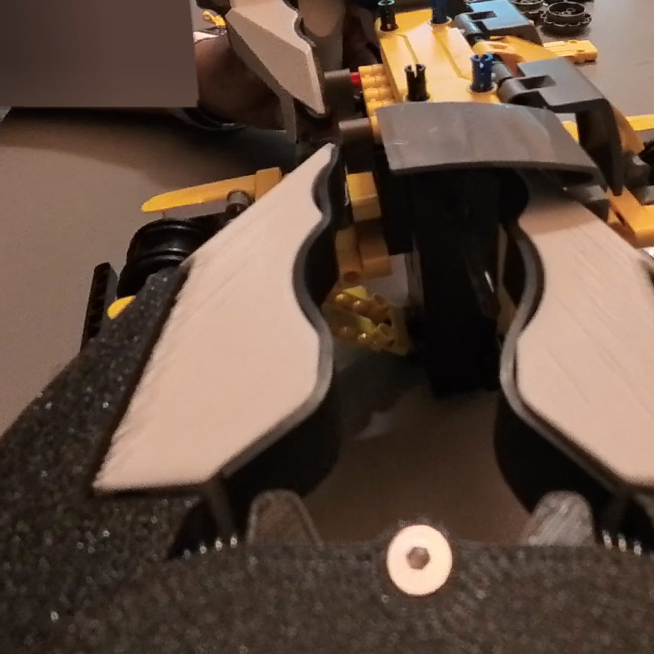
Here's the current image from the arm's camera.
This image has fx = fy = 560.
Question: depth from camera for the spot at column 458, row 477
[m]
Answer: 0.195 m.

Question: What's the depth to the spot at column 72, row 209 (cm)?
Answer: The depth is 33.3 cm.

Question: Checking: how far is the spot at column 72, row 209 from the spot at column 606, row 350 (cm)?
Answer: They're about 32.1 cm apart.

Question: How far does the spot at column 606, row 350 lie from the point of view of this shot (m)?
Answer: About 0.075 m.

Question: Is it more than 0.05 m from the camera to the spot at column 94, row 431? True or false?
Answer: true

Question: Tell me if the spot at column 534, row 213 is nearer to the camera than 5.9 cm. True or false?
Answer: false

